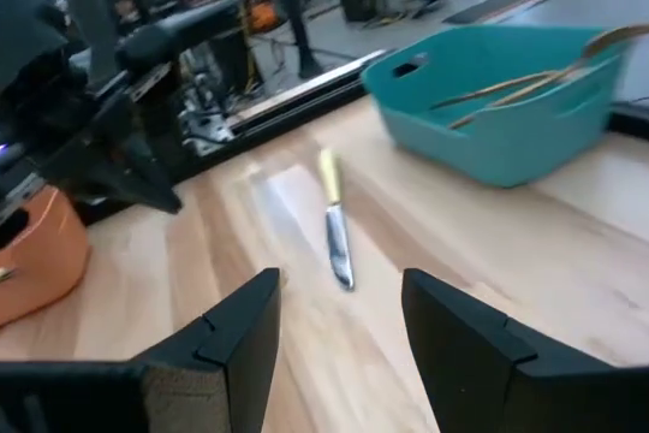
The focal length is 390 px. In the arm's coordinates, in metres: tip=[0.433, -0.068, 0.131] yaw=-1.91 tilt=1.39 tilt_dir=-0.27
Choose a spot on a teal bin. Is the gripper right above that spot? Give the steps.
Teal bin: at (524, 136)
Spot straight below the gripper: below the image
Gap right in the image ≈ 0.129 m
Gap up in the image ≈ 0.185 m
Image right, in the arm's axes = (cos(yaw), sin(yaw)) = (cos(-1.91), sin(-1.91)) = (-0.333, -0.943)
Image up, in the arm's axes = (-sin(yaw), cos(yaw)) = (0.943, -0.333)
Move = gap right · image right + gap up · image up = 0.129 · (-0.333, -0.943) + 0.185 · (0.943, -0.333) = (0.131, -0.183) m
Goal = tip + move = (0.433, -0.068) + (0.131, -0.183) = (0.564, -0.251) m
Length of the move = √(0.131² + (-0.183)²) = 0.225 m
Lined up (within 0.02 m)? 0.225 ≥ 0.02, so no
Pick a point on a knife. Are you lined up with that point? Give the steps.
Knife: at (334, 215)
Spot straight below the gripper: below the image
Gap right in the image ≈ -0.025 m
Gap up in the image ≈ 0.229 m
Image right, in the arm's axes = (cos(yaw), sin(yaw)) = (cos(-1.91), sin(-1.91)) = (-0.333, -0.943)
Image up, in the arm's axes = (-sin(yaw), cos(yaw)) = (0.943, -0.333)
Move = gap right · image right + gap up · image up = -0.025 · (-0.333, -0.943) + 0.229 · (0.943, -0.333) = (0.224, -0.053) m
Goal = tip + move = (0.433, -0.068) + (0.224, -0.053) = (0.657, -0.121) m
Length of the move = √(0.224² + (-0.053)²) = 0.230 m
Lined up (within 0.02 m)? 0.230 ≥ 0.02, so no
